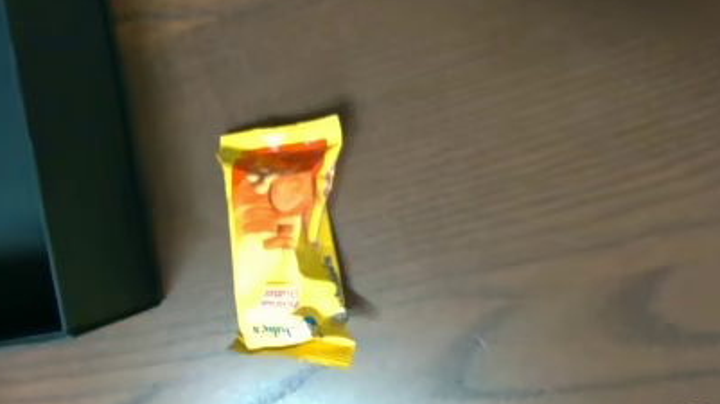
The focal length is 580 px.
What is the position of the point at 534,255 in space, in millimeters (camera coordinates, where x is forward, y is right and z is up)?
(289, 87, -27)

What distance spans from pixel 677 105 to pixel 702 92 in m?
0.013

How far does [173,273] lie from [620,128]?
0.791 feet

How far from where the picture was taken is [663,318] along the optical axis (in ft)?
0.919

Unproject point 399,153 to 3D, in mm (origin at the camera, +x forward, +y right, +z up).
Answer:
(297, 20, 24)

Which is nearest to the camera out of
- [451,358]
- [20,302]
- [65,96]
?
[65,96]

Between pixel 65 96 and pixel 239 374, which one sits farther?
pixel 239 374

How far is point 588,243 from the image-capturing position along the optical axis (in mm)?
285

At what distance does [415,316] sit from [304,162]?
0.097 meters

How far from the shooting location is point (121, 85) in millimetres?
315

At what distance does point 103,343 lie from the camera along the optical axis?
1.043 ft

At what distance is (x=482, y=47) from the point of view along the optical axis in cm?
29.2

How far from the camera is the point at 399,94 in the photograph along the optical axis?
0.298 m

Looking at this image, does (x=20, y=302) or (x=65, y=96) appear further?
(x=20, y=302)

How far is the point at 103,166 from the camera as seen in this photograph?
284mm

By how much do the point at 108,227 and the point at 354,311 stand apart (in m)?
0.126

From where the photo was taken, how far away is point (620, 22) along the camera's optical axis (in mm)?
284

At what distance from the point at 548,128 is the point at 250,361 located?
0.640ft

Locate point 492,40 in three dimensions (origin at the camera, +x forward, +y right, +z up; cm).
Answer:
(29.2, 6.6, 8.0)

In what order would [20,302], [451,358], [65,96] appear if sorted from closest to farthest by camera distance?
[65,96] < [451,358] < [20,302]

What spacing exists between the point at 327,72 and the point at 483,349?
6.37 inches

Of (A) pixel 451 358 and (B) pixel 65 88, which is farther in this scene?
(A) pixel 451 358

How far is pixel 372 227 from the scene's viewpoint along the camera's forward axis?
0.982 feet
